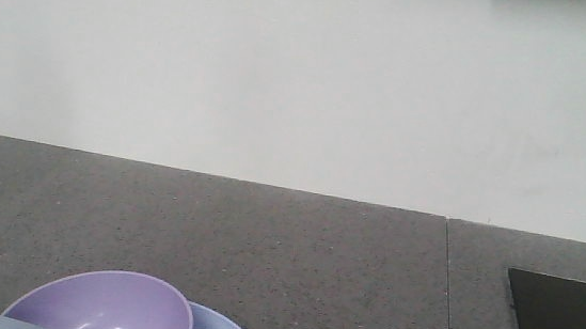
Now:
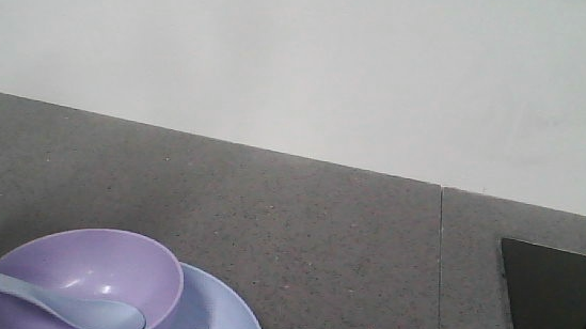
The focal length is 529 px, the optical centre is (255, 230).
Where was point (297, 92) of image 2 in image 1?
[300, 130]
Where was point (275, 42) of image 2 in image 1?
[278, 83]
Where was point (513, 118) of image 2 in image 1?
[514, 149]
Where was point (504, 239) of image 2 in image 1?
[511, 270]
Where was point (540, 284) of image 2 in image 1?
[550, 315]
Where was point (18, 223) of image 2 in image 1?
[30, 266]
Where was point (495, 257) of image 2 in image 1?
[504, 289]
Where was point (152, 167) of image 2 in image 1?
[160, 206]
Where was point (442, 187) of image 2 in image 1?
[447, 219]
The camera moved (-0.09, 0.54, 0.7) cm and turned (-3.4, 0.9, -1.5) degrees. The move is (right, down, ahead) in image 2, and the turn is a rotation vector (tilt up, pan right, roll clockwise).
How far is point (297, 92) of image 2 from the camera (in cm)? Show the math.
In image 1: (300, 130)
Lens distortion: small
Without the rotation = (300, 130) rotated by (3.4, -0.9, 1.5) degrees = (295, 98)
Disparity in y = 98 - 92 = 6 px, too small to triangulate
Depth ~ 65.0 cm
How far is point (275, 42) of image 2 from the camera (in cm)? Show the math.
In image 1: (278, 83)
Lens distortion: small
Without the rotation = (278, 83) rotated by (3.4, -0.9, 1.5) degrees = (274, 49)
Disparity in y = 49 - 42 = 7 px, too small to triangulate
Depth ~ 62.7 cm
